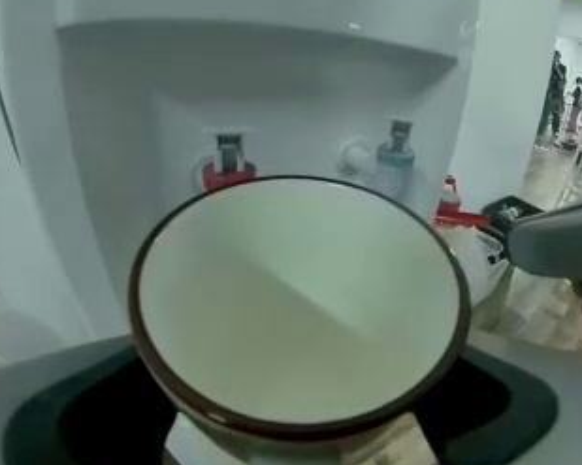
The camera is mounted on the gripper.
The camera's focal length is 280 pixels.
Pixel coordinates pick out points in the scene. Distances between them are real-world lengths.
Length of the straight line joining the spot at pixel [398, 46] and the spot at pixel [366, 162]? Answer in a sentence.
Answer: It's about 9.1 cm.
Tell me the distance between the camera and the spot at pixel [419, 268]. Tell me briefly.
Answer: Close to 9.7 cm.
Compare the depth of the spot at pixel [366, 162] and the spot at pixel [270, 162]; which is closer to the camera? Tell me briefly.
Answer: Going with the spot at pixel [270, 162].
